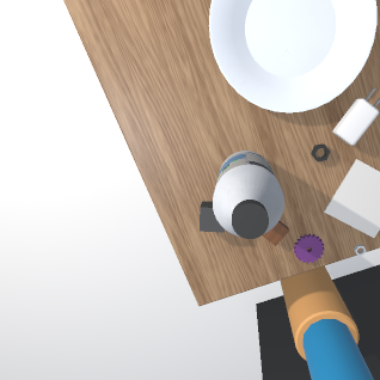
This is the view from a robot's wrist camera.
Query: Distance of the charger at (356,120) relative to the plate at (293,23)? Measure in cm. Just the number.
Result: 12.9
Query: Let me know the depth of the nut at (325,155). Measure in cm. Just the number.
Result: 46.2
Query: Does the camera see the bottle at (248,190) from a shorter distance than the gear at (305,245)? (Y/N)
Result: Y.
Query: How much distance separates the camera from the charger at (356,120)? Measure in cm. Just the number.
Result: 43.4
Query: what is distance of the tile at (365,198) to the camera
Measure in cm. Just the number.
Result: 47.2
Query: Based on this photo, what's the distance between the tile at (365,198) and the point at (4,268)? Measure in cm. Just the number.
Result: 115.8
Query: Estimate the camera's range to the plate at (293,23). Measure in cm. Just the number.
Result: 44.2
